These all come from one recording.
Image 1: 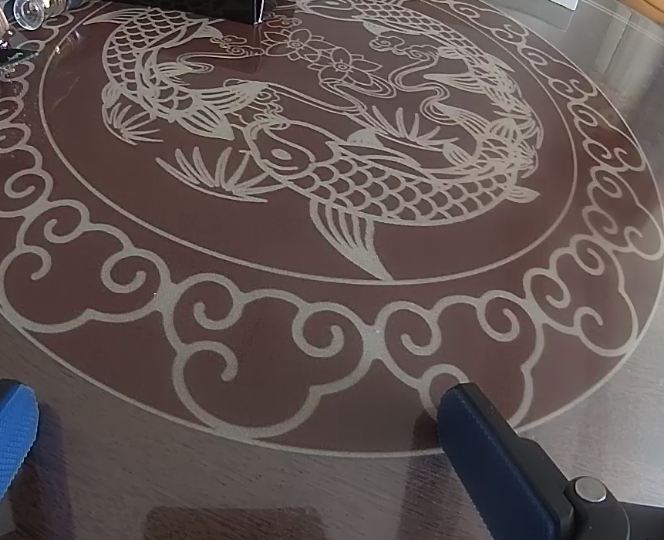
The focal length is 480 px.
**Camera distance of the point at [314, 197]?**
about 15.5 cm

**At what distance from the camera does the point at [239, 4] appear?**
about 20.7 cm

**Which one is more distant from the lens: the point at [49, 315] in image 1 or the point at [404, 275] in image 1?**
the point at [404, 275] in image 1

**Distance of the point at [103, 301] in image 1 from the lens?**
about 12.1 cm

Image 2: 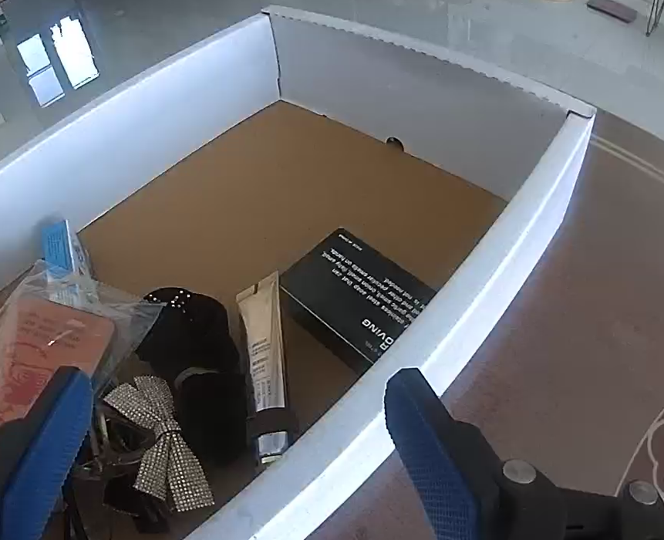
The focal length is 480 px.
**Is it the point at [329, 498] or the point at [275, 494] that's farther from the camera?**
the point at [329, 498]

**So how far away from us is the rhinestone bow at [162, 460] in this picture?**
about 21.1 cm

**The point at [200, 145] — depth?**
about 42.9 cm

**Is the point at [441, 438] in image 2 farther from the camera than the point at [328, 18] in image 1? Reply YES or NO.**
NO

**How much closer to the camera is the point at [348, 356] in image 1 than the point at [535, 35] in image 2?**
166.2 cm

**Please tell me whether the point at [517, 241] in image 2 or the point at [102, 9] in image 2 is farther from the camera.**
the point at [102, 9] in image 2

